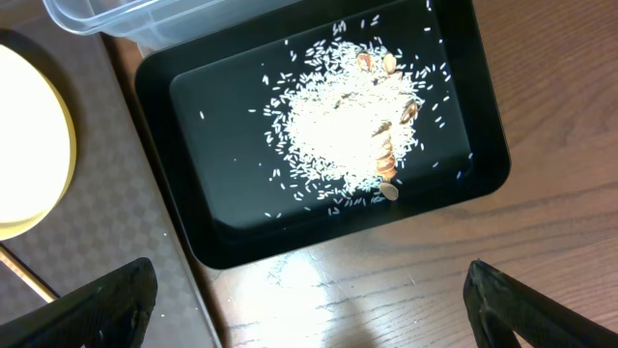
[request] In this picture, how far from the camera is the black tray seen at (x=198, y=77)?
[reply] Looks like 0.288 m.
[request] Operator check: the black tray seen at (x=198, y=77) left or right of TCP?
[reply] Confirmed: left.
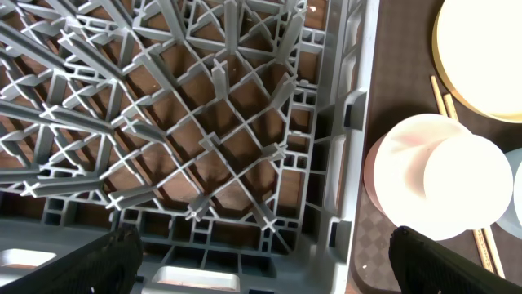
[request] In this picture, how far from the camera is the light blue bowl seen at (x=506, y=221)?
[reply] Looks like 0.277 m.
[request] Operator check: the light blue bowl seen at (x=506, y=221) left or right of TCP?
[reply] Confirmed: right.
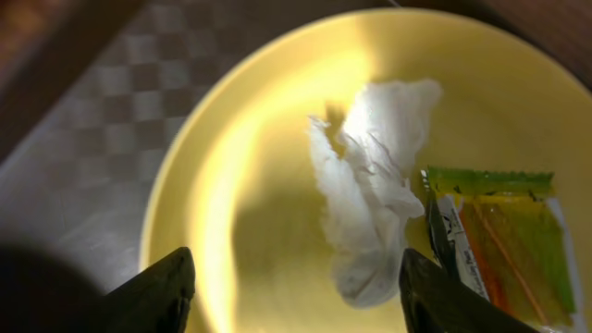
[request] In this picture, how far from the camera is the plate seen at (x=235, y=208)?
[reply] Looks like 0.125 m.
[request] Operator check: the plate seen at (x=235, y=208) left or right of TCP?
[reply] Confirmed: left.
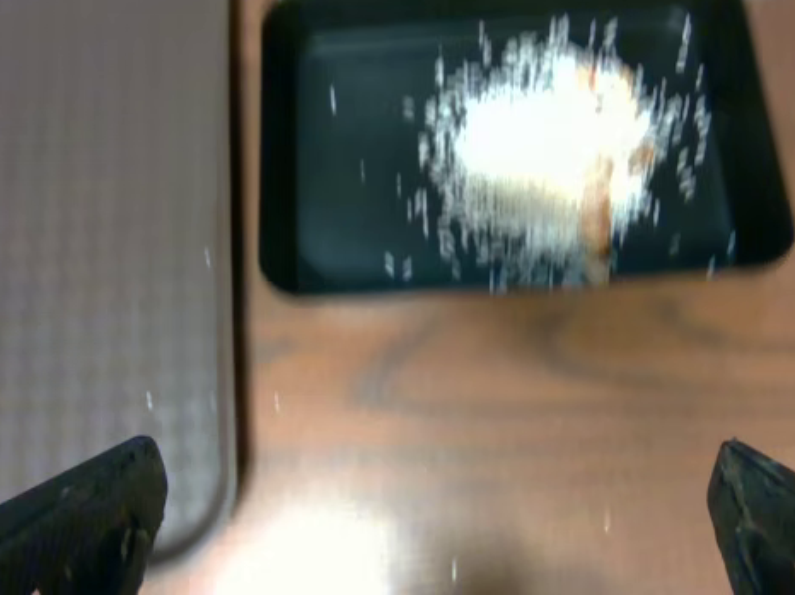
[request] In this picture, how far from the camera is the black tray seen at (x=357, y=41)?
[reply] Looks like 0.348 m.
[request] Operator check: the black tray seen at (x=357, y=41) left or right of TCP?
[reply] Confirmed: left.
